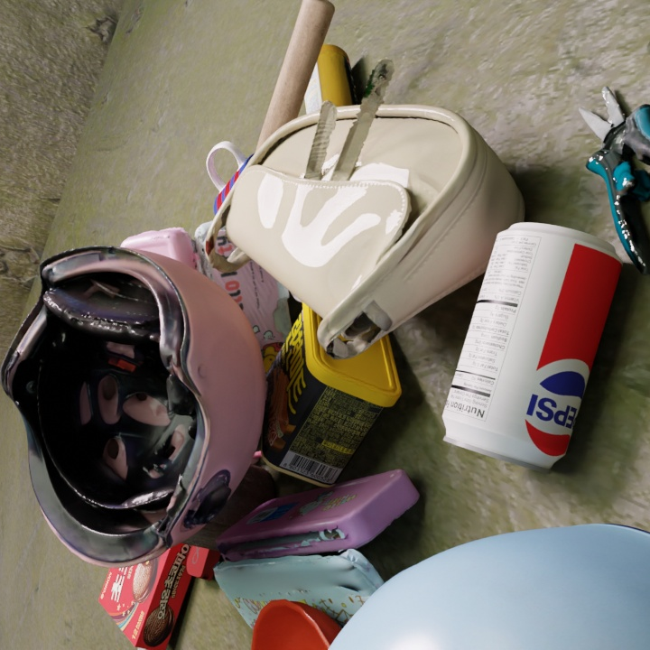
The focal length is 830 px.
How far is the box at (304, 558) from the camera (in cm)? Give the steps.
Opposite edges: (218, 547), (418, 499)
True size: about 16.0 cm
Size in the image = sqrt((418 - 218)^2 + (547 - 499)^2) = 206 px
Distance = focal length * true size / size in the image = 830 * 16.0 / 206 = 64.5 cm
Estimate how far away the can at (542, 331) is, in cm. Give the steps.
Opposite edges: (563, 226), (493, 457)
True size: about 14.0 cm
Size in the image = sqrt((563 - 493)^2 + (457 - 226)^2) = 241 px
Distance = focal length * true size / size in the image = 830 * 14.0 / 241 = 48.2 cm
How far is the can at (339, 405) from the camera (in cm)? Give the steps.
Opposite edges: (385, 335), (328, 486)
True size: about 12.9 cm
Size in the image = sqrt((385 - 328)^2 + (486 - 335)^2) = 161 px
Distance = focal length * true size / size in the image = 830 * 12.9 / 161 = 66.5 cm
